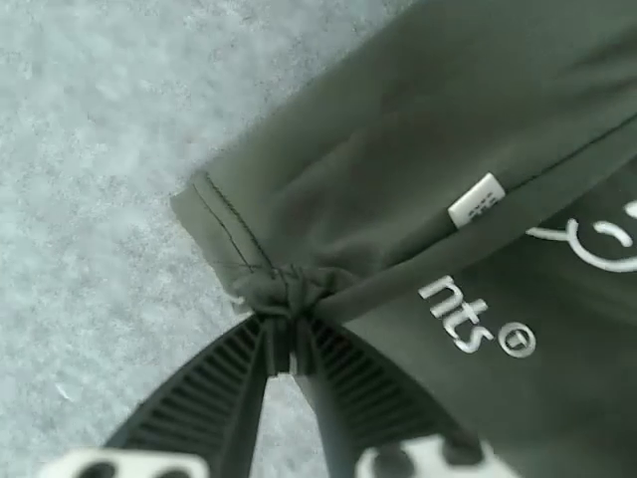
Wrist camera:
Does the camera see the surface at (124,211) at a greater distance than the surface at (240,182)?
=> yep
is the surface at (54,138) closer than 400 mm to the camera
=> yep
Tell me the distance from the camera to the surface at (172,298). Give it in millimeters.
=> 208 mm
